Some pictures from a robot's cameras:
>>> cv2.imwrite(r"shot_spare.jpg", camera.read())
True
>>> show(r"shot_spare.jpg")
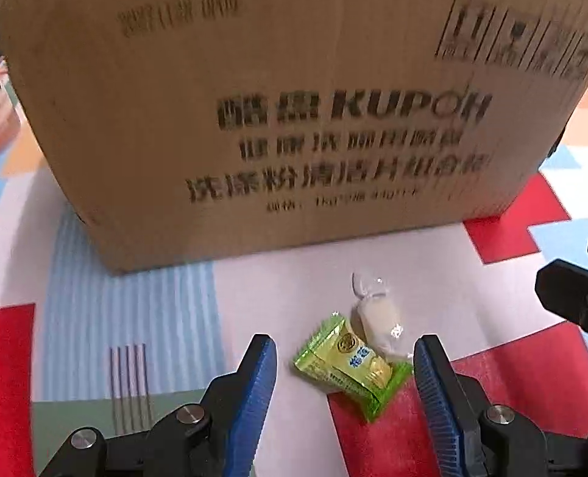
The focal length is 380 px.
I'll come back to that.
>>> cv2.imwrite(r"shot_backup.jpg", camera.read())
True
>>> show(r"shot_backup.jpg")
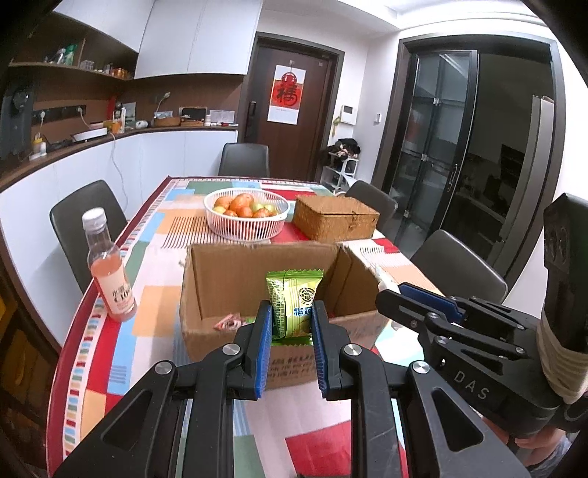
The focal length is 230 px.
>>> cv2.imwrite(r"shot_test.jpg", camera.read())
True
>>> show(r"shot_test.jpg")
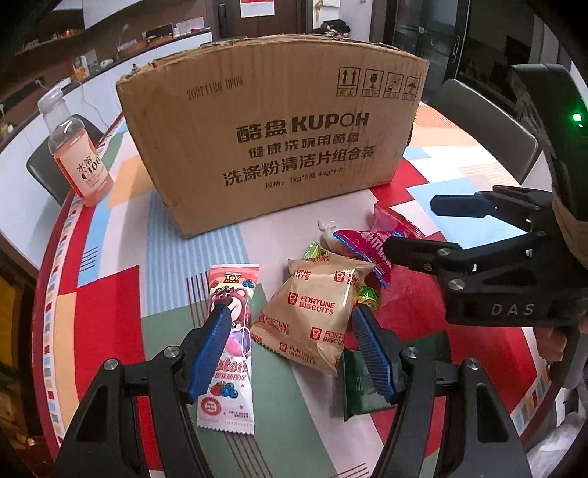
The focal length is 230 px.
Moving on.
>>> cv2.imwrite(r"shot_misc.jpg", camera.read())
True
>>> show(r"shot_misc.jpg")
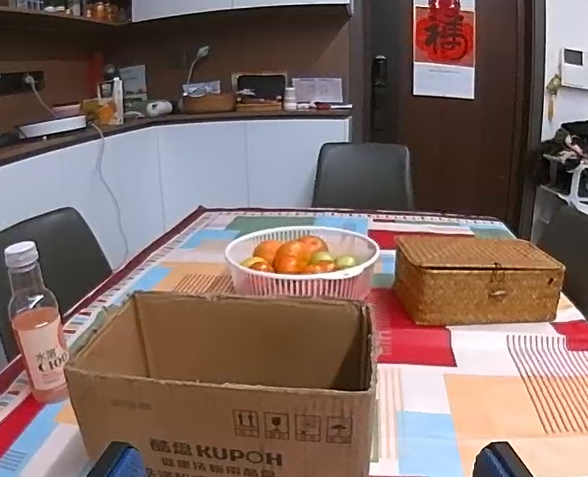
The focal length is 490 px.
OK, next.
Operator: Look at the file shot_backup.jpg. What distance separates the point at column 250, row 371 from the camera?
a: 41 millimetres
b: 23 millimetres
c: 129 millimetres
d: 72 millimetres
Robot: d: 72 millimetres
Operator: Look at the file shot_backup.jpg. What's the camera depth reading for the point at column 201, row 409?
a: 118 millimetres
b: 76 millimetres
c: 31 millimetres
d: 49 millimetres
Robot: d: 49 millimetres
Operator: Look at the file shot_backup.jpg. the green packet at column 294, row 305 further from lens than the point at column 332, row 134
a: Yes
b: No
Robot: b: No
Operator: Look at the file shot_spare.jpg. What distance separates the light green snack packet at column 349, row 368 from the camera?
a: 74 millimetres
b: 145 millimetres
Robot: b: 145 millimetres
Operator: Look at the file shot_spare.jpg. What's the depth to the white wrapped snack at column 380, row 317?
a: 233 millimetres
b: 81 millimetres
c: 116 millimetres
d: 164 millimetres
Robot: d: 164 millimetres
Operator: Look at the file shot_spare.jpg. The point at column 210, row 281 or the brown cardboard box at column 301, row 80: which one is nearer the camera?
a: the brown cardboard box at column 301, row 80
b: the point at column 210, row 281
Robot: a: the brown cardboard box at column 301, row 80
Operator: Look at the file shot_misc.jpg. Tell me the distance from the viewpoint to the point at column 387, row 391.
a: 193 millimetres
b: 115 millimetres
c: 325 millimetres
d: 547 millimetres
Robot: d: 547 millimetres
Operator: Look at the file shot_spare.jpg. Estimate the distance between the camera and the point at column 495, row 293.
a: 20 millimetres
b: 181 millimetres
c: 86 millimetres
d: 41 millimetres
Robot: b: 181 millimetres
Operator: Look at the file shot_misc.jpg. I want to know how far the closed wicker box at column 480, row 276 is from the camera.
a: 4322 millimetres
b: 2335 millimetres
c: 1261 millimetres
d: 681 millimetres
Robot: d: 681 millimetres
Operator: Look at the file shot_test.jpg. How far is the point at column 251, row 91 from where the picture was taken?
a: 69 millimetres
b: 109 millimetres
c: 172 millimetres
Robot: b: 109 millimetres
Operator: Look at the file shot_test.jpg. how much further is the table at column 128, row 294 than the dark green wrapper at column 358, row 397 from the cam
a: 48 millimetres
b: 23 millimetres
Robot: a: 48 millimetres
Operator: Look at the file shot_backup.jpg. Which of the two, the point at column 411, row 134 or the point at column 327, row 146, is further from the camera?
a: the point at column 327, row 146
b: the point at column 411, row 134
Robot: a: the point at column 327, row 146
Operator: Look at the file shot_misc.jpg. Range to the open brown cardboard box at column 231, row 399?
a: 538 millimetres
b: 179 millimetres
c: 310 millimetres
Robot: c: 310 millimetres
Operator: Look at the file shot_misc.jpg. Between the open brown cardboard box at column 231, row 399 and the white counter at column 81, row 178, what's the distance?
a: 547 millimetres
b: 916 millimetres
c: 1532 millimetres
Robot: c: 1532 millimetres
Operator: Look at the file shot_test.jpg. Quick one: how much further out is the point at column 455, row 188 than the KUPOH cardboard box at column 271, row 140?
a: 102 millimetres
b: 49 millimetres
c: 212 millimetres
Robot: a: 102 millimetres
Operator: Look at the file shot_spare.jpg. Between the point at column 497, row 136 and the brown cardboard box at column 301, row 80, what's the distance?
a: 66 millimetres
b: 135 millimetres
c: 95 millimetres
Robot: c: 95 millimetres
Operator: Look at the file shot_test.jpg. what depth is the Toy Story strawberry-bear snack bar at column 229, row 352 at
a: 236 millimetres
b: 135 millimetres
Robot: b: 135 millimetres
